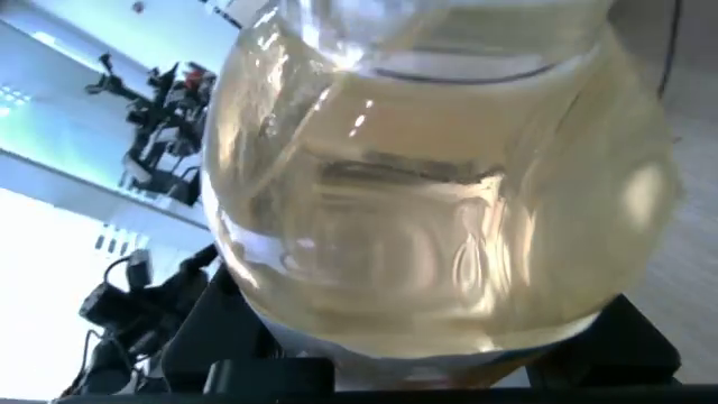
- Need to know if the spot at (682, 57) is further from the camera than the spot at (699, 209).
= yes
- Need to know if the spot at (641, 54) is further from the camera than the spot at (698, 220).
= yes
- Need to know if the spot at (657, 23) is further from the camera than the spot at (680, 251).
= yes
